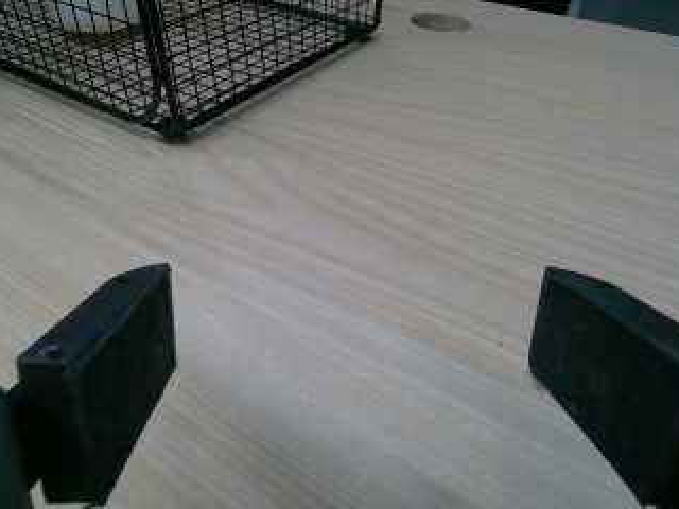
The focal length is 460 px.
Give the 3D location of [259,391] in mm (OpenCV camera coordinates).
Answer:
(-23, 40, 133)

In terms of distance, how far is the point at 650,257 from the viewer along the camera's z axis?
18.5 centimetres

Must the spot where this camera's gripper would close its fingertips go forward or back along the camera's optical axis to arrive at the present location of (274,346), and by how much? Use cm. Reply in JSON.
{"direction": "forward", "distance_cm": 3.2}

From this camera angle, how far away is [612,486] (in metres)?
0.122

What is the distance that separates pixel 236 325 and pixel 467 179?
0.128 meters

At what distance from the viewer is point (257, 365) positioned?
0.457 ft

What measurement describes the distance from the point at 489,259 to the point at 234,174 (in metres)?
0.115

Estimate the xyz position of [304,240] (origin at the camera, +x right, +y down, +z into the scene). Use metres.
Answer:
(-0.014, -0.005, 0.180)

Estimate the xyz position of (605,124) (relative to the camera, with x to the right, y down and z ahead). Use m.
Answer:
(0.144, -0.071, 0.261)

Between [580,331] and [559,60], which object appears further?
[559,60]

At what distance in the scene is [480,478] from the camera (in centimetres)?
12.1

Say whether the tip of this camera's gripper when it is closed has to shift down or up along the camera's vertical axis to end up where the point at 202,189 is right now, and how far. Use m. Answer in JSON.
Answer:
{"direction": "up", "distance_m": 0.037}

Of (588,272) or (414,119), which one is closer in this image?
(588,272)

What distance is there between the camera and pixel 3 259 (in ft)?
0.534

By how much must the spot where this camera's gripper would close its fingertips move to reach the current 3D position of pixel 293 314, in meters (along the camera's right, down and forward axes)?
(-0.016, 0.012, 0.041)

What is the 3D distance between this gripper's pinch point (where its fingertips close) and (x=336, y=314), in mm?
44

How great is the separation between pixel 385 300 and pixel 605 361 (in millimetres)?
86

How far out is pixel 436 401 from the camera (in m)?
0.135

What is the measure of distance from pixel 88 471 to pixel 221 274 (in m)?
0.111

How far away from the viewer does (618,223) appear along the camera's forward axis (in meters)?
0.200

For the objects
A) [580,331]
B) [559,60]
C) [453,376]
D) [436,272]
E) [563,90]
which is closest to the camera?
[580,331]

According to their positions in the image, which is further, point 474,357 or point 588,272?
point 588,272

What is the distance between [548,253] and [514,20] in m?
0.272

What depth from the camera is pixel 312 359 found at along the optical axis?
14.2 centimetres

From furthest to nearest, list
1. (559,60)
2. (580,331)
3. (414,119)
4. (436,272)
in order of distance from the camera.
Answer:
(559,60) > (414,119) > (436,272) > (580,331)

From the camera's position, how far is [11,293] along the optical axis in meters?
0.152
